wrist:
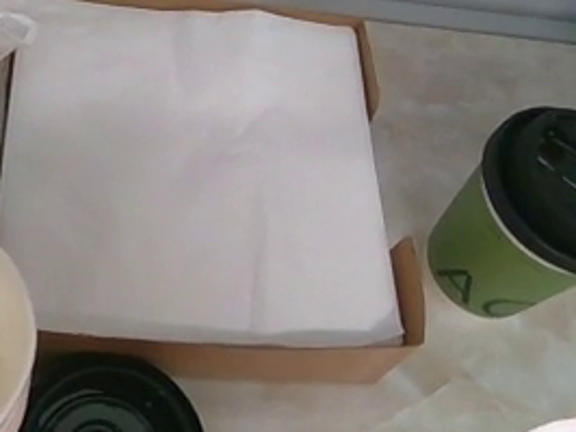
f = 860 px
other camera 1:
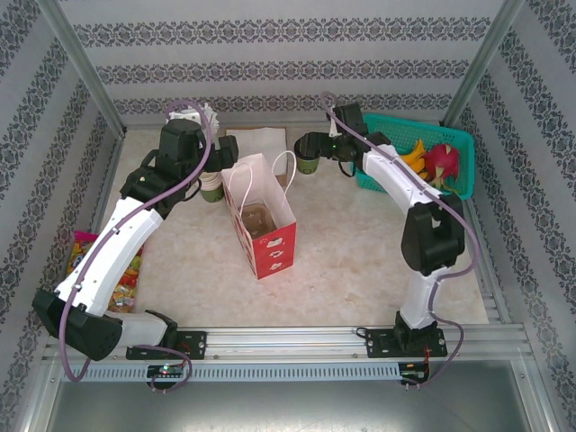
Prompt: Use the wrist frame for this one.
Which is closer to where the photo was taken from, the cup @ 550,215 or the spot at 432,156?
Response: Looks like the cup @ 550,215.

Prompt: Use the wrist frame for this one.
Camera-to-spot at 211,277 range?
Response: Depth: 42.1 cm.

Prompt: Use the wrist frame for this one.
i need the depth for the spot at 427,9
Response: Roughly 63.5 cm from the viewpoint.

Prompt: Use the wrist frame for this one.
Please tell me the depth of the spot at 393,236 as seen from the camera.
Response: That's 52.1 cm.

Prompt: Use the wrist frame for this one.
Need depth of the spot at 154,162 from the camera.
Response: It's roughly 44.2 cm from the lens.

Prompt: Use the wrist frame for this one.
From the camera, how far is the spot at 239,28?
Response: I'd estimate 49.1 cm.

